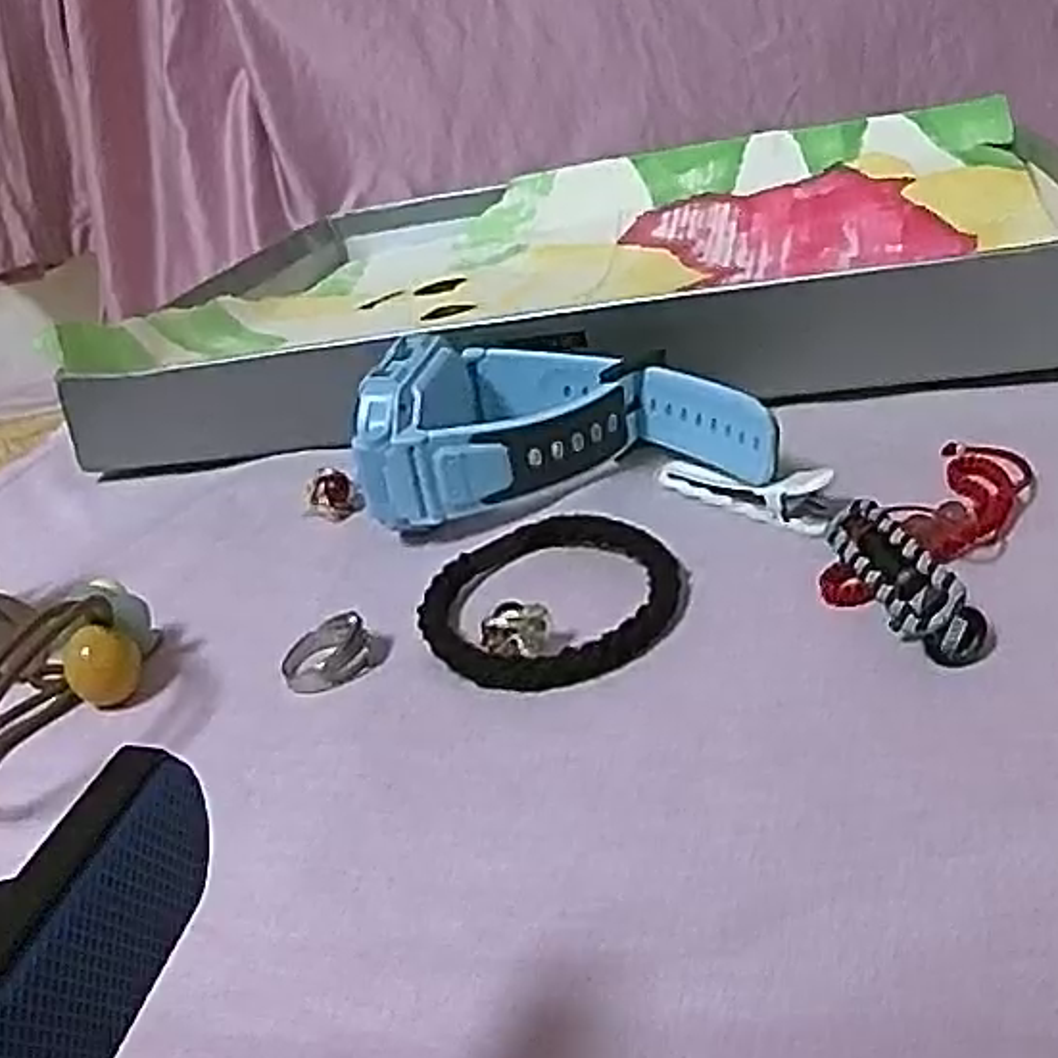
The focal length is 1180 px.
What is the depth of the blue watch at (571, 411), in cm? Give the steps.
Actual size ~ 9.1 cm
Opposite edges: (354, 442), (733, 388)
Size in the image = sqrt((733 - 354)**2 + (442 - 388)**2) = 383 px
Depth = focal length * actual size / size in the image = 1180 * 9.1 / 383 = 28.0 cm
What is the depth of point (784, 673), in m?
0.214
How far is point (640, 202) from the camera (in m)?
0.544
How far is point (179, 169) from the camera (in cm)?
113.4
